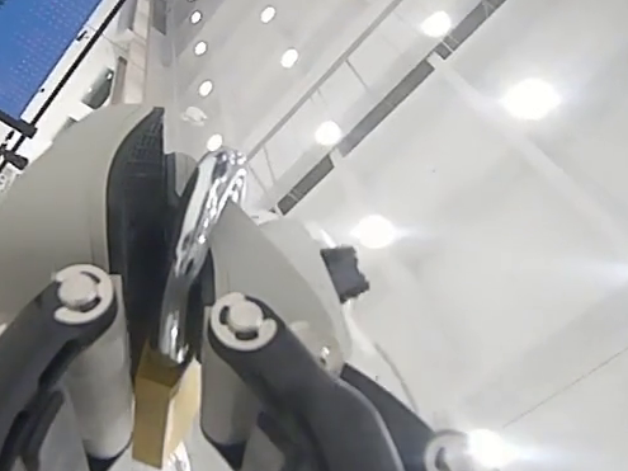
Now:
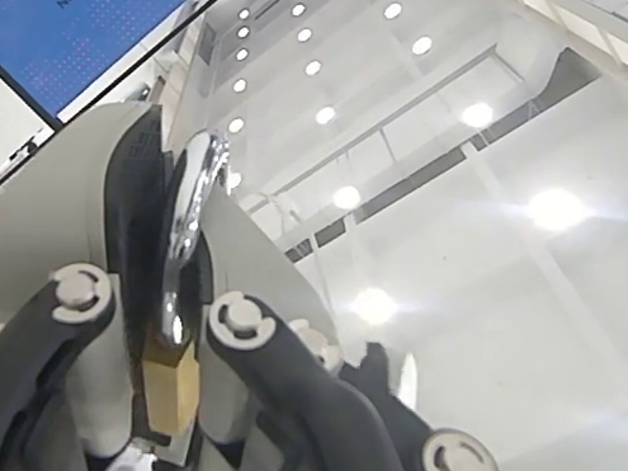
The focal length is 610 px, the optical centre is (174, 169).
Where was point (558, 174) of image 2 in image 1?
[526, 64]
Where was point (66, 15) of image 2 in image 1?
[5, 15]
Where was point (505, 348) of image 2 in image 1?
[508, 243]
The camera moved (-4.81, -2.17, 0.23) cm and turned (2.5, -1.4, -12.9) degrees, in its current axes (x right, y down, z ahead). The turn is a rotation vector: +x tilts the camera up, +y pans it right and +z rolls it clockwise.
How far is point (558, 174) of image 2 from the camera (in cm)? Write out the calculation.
In image 1: (526, 64)
Lens distortion: too large to triangulate
Estimated depth ≈ 857.9 cm
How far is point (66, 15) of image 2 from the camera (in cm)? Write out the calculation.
In image 1: (5, 15)
Lens distortion: small
Corrected for the turn = (5, 15) rotated by (-2.5, 1.4, 12.9) degrees = (58, 12)
Disparity in x = 58 - 66 = -8 px, too small to triangulate
Estimated depth ≈ 337.3 cm
